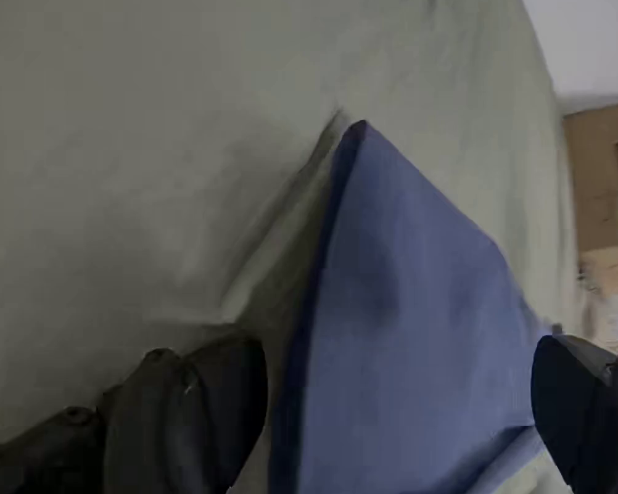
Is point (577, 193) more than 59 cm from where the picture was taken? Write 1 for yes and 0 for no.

1

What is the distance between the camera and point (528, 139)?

Judging by eye, point (528, 139) is 48.5 cm from the camera.

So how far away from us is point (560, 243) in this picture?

Judging by eye, point (560, 243) is 68.8 cm from the camera.

